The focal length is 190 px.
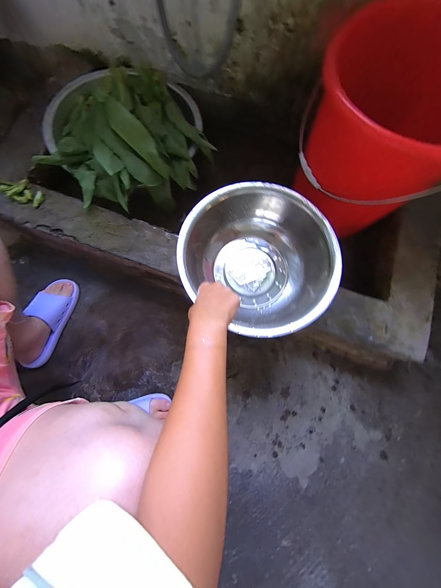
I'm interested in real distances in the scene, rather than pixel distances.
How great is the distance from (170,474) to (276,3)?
2.782 feet

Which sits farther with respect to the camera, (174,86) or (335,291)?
(174,86)

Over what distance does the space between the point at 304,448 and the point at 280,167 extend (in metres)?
0.84

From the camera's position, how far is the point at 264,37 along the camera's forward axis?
1.557ft

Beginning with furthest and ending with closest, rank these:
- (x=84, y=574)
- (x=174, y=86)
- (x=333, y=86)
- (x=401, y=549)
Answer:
(x=174, y=86) → (x=401, y=549) → (x=333, y=86) → (x=84, y=574)

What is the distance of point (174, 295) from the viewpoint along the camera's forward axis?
1.884 feet

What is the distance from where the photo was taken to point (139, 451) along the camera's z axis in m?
0.17

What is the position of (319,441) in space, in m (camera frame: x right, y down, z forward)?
(0.259, 0.387, 0.500)

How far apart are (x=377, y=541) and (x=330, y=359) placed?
1.376 feet

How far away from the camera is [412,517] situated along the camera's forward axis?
1.490ft

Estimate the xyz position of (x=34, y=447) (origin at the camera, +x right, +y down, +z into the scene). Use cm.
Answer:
(-19.6, 16.2, 20.1)

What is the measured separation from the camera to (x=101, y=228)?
19.24 inches

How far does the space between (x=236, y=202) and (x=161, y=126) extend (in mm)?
351

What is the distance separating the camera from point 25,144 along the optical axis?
1.805 ft

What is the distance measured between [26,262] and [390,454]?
1169 mm

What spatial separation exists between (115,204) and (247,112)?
0.52 m

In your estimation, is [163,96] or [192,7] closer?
[192,7]

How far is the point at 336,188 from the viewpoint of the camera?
0.42 meters

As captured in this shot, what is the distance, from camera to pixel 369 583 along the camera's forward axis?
443mm

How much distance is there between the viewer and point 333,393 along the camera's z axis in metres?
0.53

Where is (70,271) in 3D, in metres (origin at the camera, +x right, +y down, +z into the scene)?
(-0.454, -0.068, 0.576)

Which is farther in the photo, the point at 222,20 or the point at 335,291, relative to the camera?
the point at 222,20

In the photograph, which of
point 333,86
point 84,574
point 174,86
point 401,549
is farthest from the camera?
point 174,86
